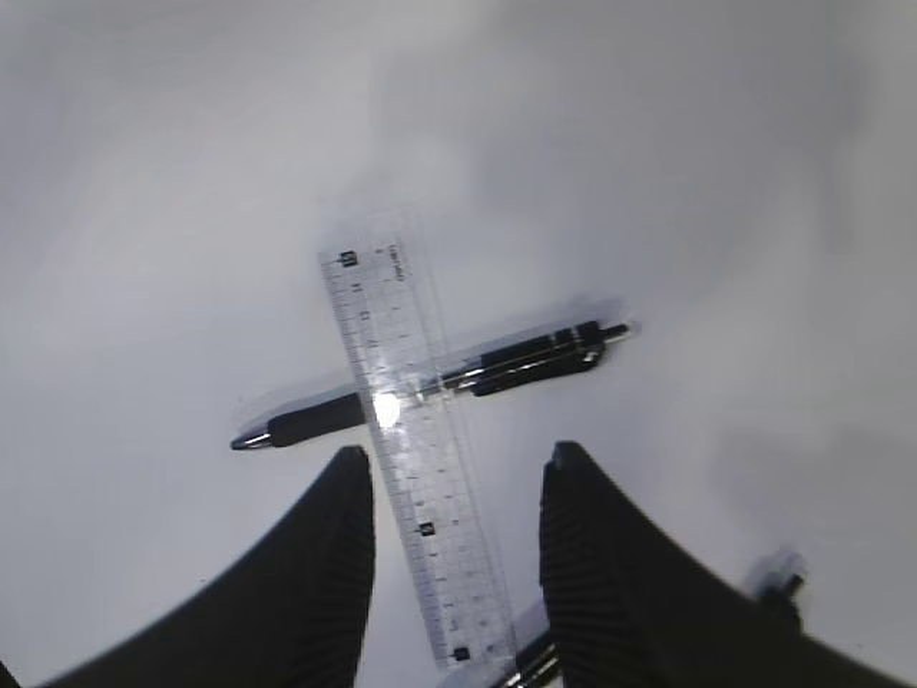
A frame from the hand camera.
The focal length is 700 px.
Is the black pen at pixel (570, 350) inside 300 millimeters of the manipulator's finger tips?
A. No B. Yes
B

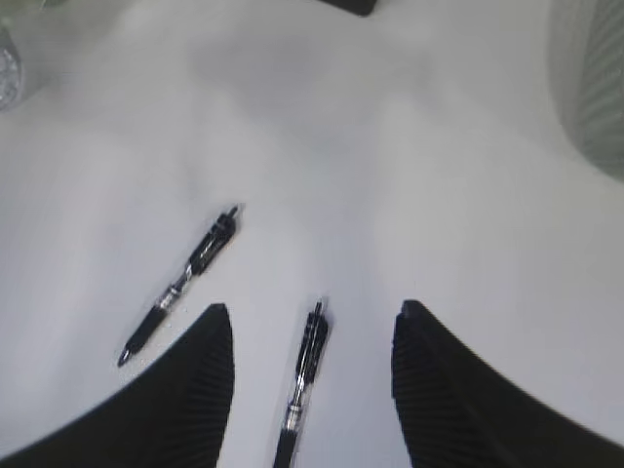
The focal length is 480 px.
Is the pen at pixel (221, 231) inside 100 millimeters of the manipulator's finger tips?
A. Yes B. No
B

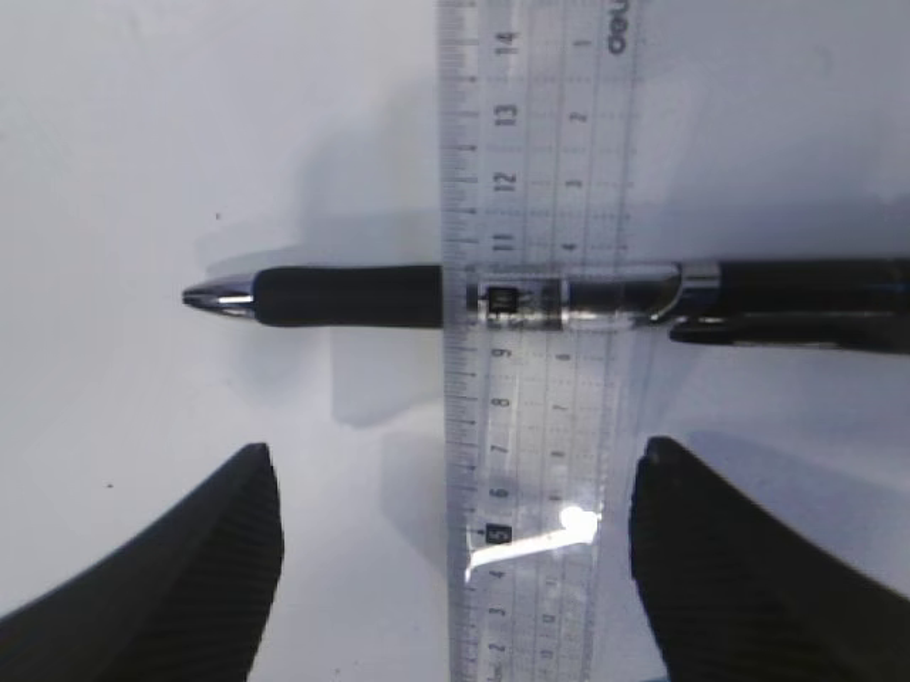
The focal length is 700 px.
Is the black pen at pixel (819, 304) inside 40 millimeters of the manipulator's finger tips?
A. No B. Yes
A

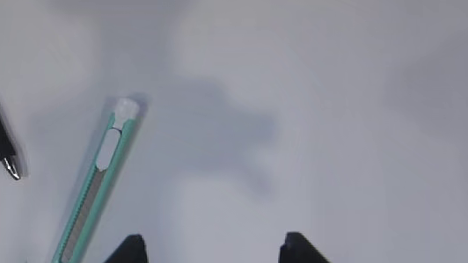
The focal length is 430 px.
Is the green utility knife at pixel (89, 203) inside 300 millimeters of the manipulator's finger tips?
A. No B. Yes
B

